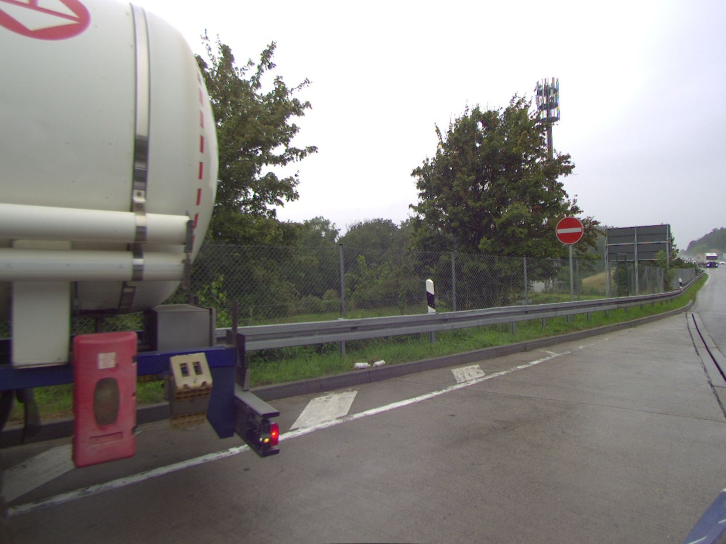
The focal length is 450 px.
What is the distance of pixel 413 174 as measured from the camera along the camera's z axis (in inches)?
821

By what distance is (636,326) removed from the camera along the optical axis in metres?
12.3

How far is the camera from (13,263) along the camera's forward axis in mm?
2113

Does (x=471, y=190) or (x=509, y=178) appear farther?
(x=471, y=190)

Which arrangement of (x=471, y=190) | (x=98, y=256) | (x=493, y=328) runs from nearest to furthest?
(x=98, y=256) → (x=493, y=328) → (x=471, y=190)

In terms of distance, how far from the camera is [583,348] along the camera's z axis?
885cm

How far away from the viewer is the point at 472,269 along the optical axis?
696 inches

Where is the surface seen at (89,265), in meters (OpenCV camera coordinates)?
(-1.34, -0.03, 2.25)

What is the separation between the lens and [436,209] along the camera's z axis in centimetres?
1924

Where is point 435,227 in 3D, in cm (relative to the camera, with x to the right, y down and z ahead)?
(324, -188, 1976)

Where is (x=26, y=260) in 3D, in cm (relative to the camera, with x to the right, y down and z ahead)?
(-154, -5, 212)

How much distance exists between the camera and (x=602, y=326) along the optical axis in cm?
1126

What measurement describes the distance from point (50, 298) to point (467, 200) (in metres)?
17.1

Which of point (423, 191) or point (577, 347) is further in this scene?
point (423, 191)

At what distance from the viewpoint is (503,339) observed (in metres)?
8.88

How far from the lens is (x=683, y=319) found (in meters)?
14.3

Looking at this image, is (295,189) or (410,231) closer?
(295,189)

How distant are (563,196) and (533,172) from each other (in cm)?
169

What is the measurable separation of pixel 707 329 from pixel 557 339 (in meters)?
5.51

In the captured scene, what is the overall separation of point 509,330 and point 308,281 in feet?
218

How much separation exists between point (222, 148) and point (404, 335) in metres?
5.86

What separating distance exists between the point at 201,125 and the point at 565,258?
18.5 m

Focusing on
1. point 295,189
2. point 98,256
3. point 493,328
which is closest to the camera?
point 98,256
